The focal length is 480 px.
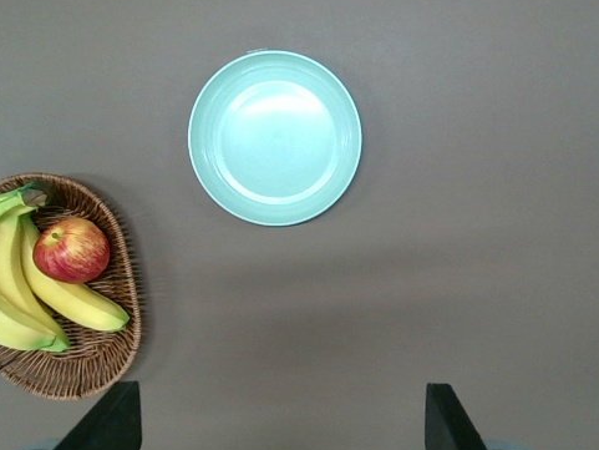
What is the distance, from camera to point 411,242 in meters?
0.581

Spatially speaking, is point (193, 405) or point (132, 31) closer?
point (132, 31)

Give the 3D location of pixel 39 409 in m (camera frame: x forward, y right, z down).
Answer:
(0.650, -0.342, 0.242)

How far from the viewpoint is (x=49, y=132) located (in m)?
0.591

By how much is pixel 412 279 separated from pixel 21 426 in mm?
549

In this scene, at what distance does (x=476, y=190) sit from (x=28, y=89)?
0.552 metres

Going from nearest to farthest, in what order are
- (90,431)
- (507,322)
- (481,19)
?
(90,431) < (481,19) < (507,322)

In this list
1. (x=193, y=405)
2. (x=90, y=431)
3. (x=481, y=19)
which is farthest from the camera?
(x=193, y=405)

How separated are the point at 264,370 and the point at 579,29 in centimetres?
55.4

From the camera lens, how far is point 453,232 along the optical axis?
0.575 m

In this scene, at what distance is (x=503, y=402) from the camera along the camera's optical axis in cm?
60.4

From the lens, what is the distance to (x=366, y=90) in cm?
55.7

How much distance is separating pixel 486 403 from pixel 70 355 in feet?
1.736

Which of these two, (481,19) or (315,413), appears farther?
(315,413)

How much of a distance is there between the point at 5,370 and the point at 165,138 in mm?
352

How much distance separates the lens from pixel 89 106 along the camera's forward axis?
0.583m

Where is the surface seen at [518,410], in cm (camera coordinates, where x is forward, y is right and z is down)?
(60.4, 27.8, 23.4)

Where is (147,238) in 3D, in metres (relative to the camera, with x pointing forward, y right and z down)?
(0.603, -0.187, 0.016)

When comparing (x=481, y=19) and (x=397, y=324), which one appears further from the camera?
(x=397, y=324)

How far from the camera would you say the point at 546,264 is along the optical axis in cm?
57.4

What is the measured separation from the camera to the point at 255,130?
0.566 meters

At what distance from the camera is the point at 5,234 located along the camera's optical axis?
1.746 feet

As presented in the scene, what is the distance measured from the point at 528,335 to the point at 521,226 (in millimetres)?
138
